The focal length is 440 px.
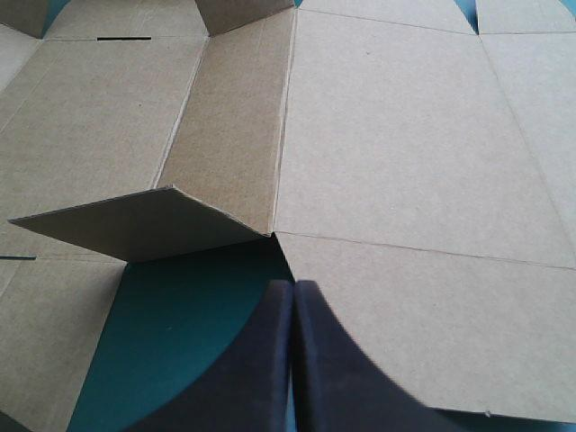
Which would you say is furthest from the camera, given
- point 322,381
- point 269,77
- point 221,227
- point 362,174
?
point 269,77

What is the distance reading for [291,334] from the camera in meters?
0.098

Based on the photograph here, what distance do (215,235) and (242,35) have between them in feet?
0.935

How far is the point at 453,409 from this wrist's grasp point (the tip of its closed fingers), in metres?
0.128

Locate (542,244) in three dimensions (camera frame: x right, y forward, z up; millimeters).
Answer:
(152, 268, -29)

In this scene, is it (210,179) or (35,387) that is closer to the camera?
(35,387)

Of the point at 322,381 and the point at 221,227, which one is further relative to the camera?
the point at 221,227

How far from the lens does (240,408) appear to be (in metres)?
0.064

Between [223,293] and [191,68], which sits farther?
[191,68]

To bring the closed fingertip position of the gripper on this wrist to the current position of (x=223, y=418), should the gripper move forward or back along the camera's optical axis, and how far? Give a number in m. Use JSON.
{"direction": "back", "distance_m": 0.061}

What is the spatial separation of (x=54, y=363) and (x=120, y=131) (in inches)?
7.49

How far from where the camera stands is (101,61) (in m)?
0.439

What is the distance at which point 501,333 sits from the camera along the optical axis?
0.749ft

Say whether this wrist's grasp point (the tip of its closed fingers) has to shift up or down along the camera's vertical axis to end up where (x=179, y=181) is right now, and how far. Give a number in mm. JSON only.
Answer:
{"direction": "up", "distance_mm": 42}

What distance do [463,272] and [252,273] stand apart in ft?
0.401

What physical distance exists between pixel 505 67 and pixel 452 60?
45 mm

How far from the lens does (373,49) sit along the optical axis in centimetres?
42.4

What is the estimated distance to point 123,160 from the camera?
343mm

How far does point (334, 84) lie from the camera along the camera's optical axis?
0.392 meters

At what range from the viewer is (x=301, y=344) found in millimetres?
89

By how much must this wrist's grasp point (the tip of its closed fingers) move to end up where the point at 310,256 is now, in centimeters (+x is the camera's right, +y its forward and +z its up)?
(1.2, 14.5, -0.5)

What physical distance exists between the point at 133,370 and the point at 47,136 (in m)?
0.226

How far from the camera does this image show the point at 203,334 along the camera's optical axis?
0.245m

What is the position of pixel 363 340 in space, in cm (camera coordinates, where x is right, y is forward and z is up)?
(3.9, 22.9, -7.5)

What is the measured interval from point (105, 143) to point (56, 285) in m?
0.129

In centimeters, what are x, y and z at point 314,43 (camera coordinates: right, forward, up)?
(2.7, 43.7, 14.8)

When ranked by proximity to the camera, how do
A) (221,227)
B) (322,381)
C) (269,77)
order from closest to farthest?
(322,381) → (221,227) → (269,77)
